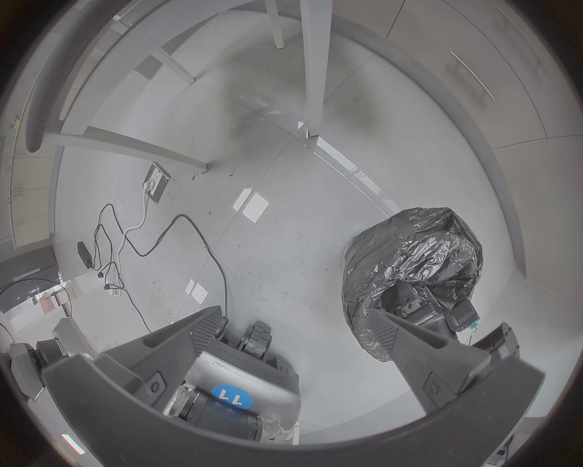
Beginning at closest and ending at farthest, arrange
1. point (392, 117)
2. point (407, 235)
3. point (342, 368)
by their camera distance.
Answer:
point (407, 235), point (392, 117), point (342, 368)

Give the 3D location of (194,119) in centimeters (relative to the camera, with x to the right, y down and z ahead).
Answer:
(-31.5, -36.9, 39.3)

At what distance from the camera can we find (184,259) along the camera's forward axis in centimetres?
47.6

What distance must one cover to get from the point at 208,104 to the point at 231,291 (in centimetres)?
61.7

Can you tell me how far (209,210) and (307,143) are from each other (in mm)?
342

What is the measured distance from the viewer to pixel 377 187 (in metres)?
0.388

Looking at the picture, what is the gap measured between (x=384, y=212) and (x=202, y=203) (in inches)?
21.09

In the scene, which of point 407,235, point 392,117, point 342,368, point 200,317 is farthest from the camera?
point 342,368

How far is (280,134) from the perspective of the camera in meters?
0.387

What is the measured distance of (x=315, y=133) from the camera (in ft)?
1.196

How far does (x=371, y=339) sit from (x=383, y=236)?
0.153 meters

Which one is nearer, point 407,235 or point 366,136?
point 407,235

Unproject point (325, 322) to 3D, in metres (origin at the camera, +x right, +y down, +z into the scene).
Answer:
(0.113, 0.299, 0.471)

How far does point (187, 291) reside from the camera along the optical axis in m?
0.499

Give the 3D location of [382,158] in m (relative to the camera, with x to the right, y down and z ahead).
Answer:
(0.253, -0.206, 0.373)

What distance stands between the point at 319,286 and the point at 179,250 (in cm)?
48.4

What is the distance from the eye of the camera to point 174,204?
0.445 m

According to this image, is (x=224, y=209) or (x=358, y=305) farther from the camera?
(x=224, y=209)

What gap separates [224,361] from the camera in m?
0.277

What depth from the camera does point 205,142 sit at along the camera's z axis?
0.405 metres

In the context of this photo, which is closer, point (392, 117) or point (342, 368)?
point (392, 117)

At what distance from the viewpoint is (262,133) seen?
1.278 ft

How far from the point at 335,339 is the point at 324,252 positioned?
337 millimetres
